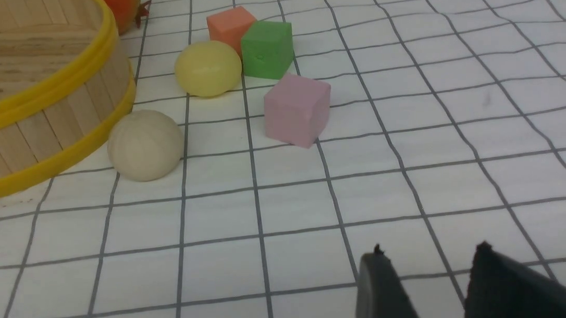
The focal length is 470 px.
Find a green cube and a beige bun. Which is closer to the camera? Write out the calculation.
Green cube: pixel (268, 48), depth ≈ 38.0 cm
Beige bun: pixel (144, 144), depth ≈ 30.6 cm
Compare the depths: 30.6 < 38.0
Closer to the camera: beige bun
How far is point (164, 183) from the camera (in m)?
0.32
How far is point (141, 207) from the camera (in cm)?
30.8
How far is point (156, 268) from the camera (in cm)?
27.0
